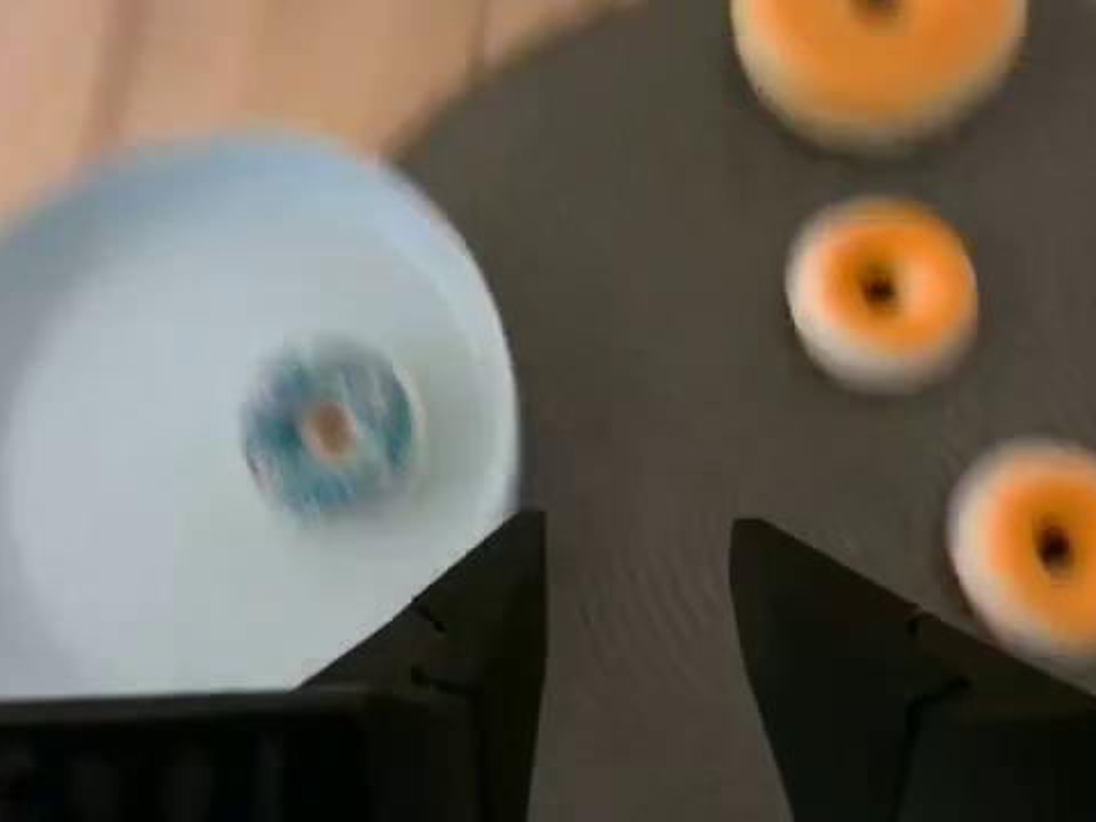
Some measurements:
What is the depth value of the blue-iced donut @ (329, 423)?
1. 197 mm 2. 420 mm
1
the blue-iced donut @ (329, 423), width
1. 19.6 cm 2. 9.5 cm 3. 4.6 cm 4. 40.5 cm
3
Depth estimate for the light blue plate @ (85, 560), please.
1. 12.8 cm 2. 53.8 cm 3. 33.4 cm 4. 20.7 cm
4
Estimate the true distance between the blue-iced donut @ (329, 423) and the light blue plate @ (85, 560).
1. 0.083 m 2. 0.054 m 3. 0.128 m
1
